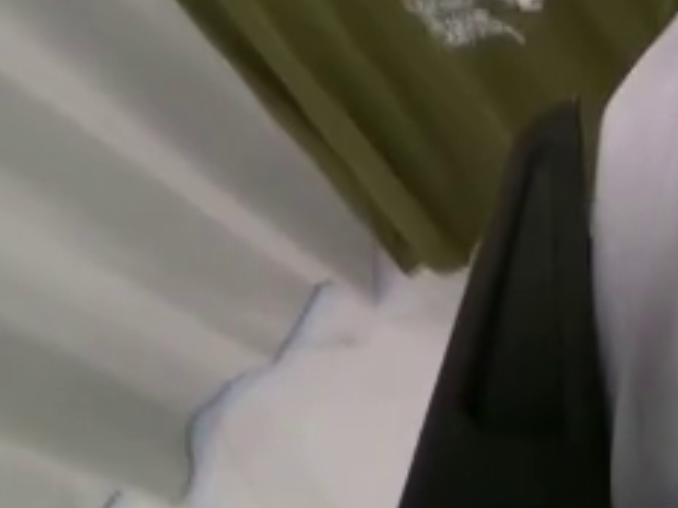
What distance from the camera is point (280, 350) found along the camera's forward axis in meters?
1.568

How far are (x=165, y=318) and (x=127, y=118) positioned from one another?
344mm

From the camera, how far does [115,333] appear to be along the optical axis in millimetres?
1405

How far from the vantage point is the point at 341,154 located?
65.9cm

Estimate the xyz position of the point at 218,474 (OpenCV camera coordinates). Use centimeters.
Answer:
(-17.3, 33.2, 153.9)

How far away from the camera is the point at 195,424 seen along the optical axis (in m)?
1.586

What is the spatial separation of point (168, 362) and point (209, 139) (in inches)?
15.55

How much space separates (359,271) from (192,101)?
0.416 m

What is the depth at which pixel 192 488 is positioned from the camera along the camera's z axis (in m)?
1.549

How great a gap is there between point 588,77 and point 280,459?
103.7cm

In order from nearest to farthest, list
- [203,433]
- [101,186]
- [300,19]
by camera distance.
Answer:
[300,19]
[101,186]
[203,433]

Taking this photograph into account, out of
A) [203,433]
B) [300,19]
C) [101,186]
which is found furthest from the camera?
[203,433]

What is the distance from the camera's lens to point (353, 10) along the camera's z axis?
555mm

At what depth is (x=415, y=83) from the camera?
1.994 feet

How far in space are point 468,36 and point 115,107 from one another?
69.5cm

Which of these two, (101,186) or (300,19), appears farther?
(101,186)

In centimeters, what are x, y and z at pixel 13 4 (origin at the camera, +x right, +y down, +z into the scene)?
(-33.1, -26.1, 103.7)

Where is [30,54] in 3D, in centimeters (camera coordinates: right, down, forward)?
(-32.6, -21.8, 108.3)

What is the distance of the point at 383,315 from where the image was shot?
1.506m

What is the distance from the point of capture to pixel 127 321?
54.95 inches

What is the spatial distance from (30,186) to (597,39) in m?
0.827
